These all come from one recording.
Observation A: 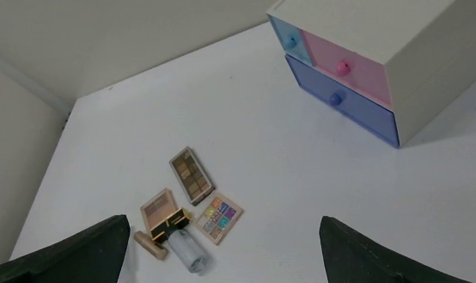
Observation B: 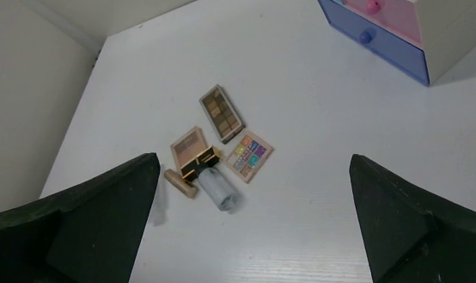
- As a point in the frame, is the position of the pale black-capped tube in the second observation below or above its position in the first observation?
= above
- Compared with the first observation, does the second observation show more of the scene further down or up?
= down
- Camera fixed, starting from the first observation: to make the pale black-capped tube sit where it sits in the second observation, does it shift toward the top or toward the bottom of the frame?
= toward the top
